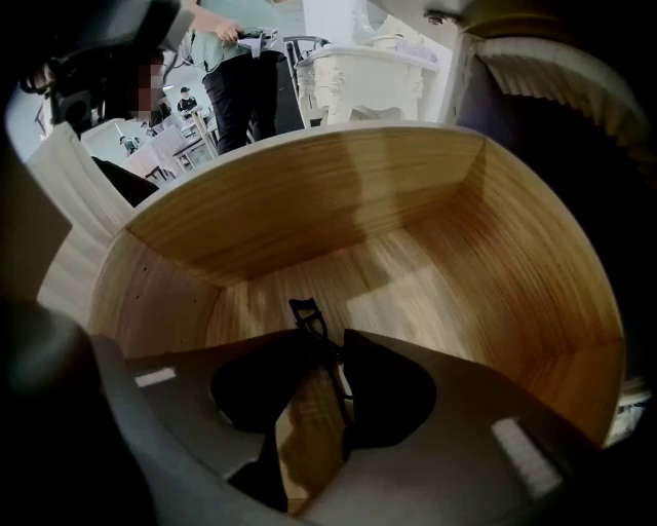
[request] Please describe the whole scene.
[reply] A gripper reaches over an open wooden compartment with a light wood grain, with a thin black object at its jaws. Behind it is a bright room where a person in a green top and dark trousers stands near a white plastic container. Other people and some furniture are visible farther back.
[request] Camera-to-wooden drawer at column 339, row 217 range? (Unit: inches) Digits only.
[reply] 4.4
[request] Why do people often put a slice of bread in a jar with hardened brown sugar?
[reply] The sugar takes up moisture from the bread and becomes soft again.
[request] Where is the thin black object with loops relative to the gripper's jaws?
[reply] Between the dark jaw tips
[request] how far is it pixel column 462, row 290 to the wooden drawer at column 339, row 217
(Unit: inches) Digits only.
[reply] 5.3
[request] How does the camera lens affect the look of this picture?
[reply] The wide-angle lens bends straight edges into curves and leaves the corners dark.
